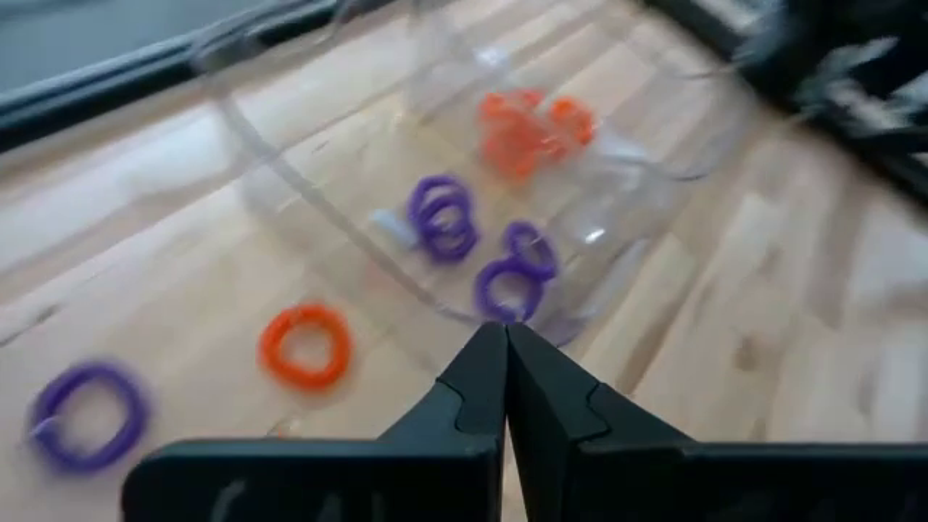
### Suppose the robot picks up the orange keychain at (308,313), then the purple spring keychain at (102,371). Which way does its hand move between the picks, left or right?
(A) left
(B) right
A

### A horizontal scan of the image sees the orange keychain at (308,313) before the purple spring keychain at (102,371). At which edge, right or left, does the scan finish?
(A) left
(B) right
A

